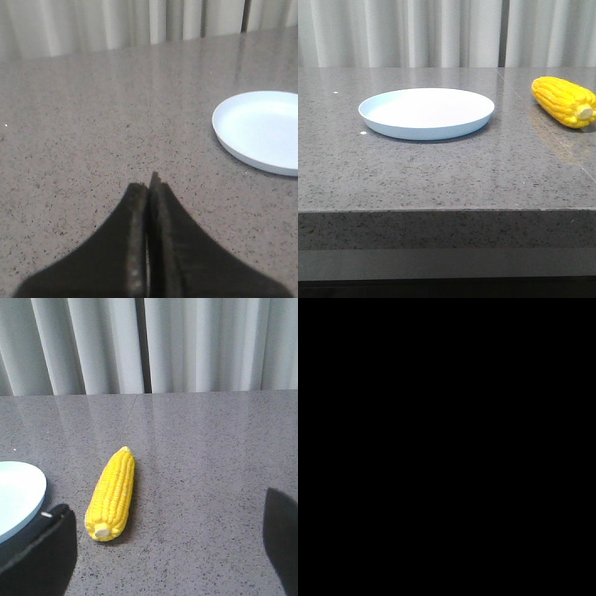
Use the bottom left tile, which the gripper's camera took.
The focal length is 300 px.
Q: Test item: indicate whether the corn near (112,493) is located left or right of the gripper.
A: left
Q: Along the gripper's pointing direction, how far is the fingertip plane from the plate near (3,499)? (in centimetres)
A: 28.8 cm
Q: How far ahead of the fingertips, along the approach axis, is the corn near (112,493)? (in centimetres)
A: 23.5 cm
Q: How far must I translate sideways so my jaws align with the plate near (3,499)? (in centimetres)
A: 24.0 cm to the left
